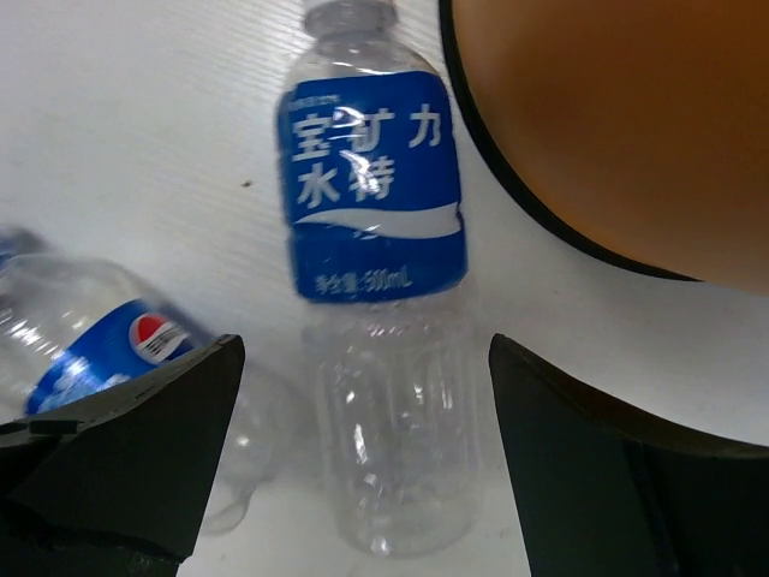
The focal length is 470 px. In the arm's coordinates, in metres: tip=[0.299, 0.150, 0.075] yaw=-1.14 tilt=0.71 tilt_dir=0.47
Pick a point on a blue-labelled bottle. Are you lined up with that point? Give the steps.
Blue-labelled bottle: pixel (369, 171)
Spot straight below the gripper: (375, 309)
Error right in the picture ≈ 0.002 m
Error up in the picture ≈ 0.054 m
Picture right, in the arm's axes = (cos(yaw), sin(yaw)) = (cos(-1.14), sin(-1.14)) = (0.418, -0.909)
Picture up, in the arm's axes = (-sin(yaw), cos(yaw)) = (0.909, 0.418)
Move = error right × picture right + error up × picture up = 0.002 × (0.418, -0.909) + 0.054 × (0.909, 0.418) = (0.050, 0.021) m
Goal = tip + move = (0.299, 0.150) + (0.050, 0.021) = (0.349, 0.171) m
Length of the move = √(0.050² + 0.021²) = 0.054 m
Lined up (within 0.02 m)? 0.054 ≥ 0.02, so no
